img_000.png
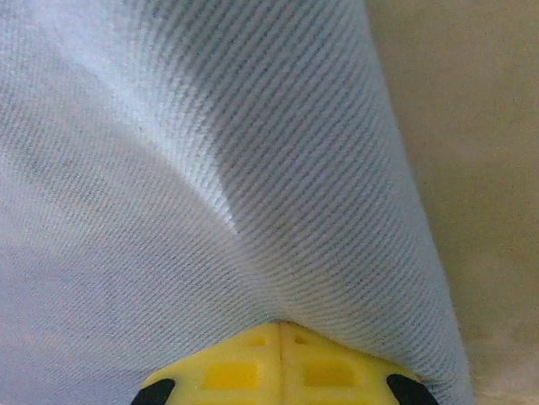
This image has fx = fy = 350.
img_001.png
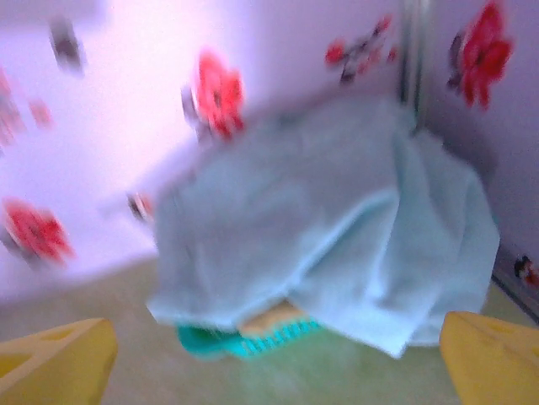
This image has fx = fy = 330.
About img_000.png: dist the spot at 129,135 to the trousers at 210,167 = 0.027 meters
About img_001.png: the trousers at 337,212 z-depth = 0.292 meters
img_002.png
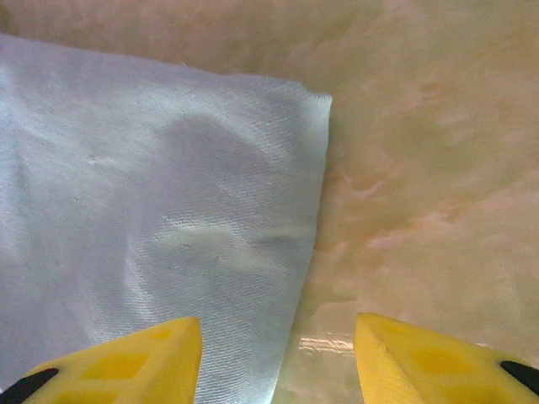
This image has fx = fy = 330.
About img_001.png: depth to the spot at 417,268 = 0.287 meters
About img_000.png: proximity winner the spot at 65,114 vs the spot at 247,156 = the spot at 247,156
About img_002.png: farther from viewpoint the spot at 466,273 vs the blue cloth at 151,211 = the blue cloth at 151,211
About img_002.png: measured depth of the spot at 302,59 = 0.153 meters
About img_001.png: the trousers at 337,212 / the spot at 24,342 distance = 0.246 meters
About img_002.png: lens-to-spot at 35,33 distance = 0.230 meters
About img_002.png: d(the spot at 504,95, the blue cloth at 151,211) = 0.169 meters
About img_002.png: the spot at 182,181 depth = 0.169 meters
